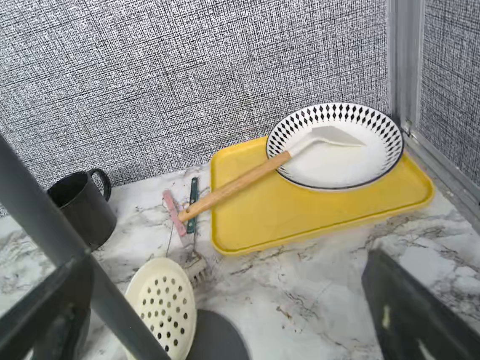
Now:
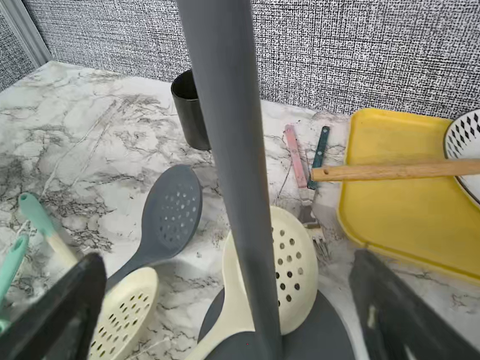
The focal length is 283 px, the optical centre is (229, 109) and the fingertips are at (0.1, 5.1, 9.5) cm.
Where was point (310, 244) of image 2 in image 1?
[185, 276]
